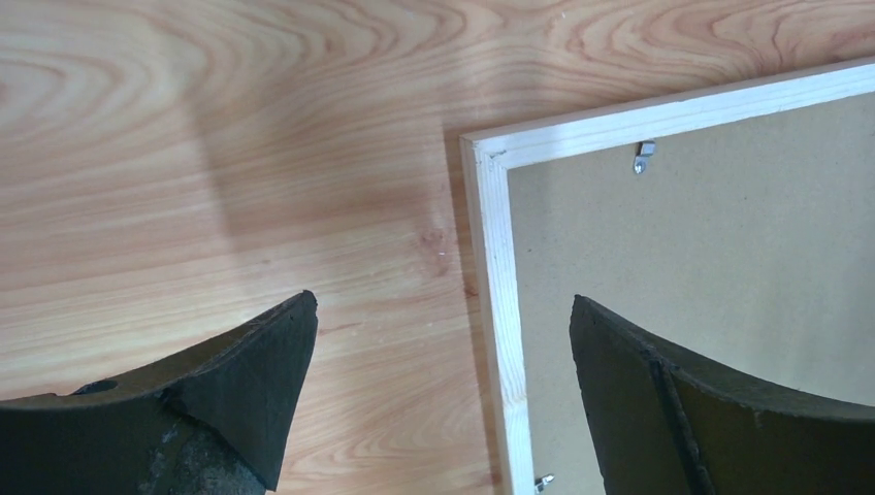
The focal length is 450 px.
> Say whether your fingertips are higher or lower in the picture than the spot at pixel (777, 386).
higher
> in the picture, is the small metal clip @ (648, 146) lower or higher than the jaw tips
higher
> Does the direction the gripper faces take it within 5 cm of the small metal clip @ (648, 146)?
no
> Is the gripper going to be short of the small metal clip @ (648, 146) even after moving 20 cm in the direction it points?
no
